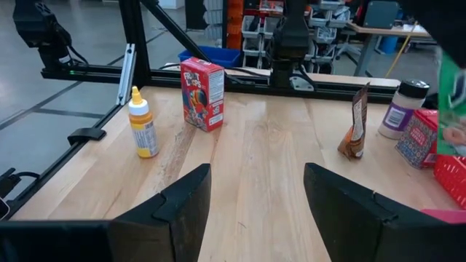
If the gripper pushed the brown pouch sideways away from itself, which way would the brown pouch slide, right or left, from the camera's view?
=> Right.
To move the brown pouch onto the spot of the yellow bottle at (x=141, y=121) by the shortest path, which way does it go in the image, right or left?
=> Left.
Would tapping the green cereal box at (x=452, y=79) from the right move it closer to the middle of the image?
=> Yes.
